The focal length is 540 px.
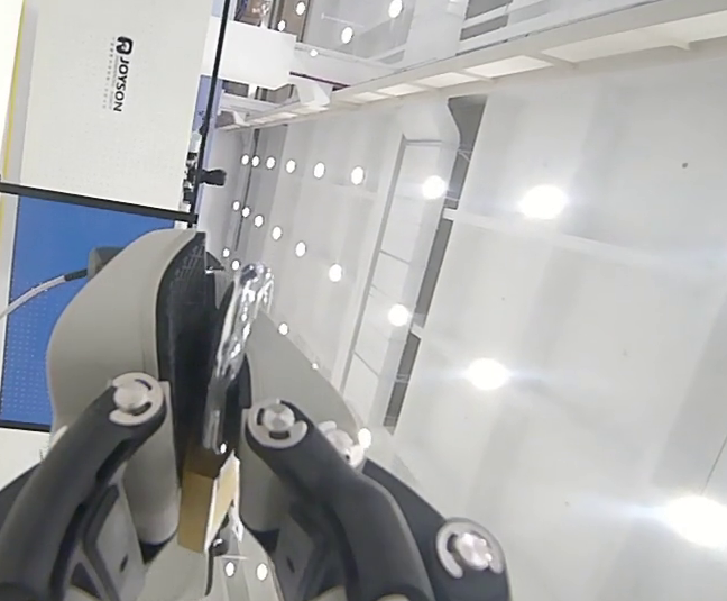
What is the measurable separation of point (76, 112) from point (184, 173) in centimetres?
67.4

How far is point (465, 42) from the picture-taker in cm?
479.1

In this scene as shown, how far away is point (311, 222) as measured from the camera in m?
6.63

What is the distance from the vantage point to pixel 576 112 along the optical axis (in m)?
4.42

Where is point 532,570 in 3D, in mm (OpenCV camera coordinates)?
(1265, 2055, 4515)

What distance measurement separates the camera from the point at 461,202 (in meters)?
5.13

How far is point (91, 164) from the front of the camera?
2686 mm

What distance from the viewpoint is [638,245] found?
13.502ft

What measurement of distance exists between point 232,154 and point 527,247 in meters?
3.78

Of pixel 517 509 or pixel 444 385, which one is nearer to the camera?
pixel 517 509

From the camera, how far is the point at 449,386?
16.853ft

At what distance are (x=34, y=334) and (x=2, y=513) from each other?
342.9cm

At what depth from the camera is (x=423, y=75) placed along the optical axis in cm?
473.8

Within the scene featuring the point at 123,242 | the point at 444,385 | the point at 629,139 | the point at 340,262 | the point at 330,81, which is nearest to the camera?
the point at 123,242

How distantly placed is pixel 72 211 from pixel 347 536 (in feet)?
10.41

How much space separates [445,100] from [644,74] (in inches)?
63.93

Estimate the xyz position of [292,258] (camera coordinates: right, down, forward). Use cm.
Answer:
(-88.4, -52.7, 684.0)

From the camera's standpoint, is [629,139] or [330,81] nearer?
[629,139]

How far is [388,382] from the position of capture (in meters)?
5.63

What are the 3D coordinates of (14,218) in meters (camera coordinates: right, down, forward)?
(-1.927, -0.464, 2.628)

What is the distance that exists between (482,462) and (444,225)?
2103 mm

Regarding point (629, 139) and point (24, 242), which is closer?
point (24, 242)

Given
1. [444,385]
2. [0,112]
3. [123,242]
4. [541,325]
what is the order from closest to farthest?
[0,112], [123,242], [541,325], [444,385]
